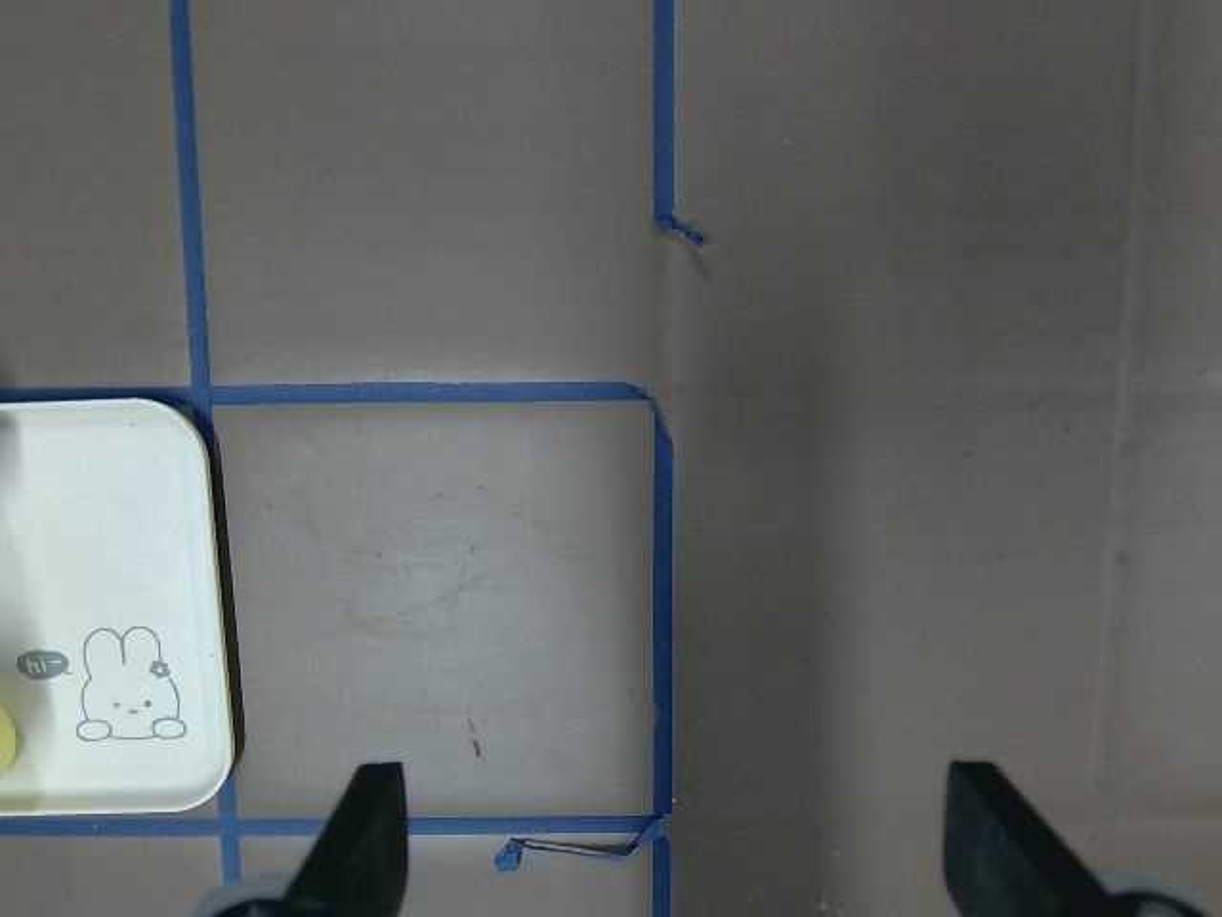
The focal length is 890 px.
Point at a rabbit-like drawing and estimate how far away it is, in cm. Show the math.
Location: (128, 696)
Opposite edges: (129, 629), (131, 738)
Size in pixels = sqrt((131 - 129)**2 + (738 - 629)**2) = 109 px
True size ~ 6.1 cm
Distance = focal length * true size / size in pixels = 890 * 6.1 / 109 = 49.8 cm
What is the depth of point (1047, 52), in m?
0.440
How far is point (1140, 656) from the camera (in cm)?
48.0
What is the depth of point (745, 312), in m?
0.456
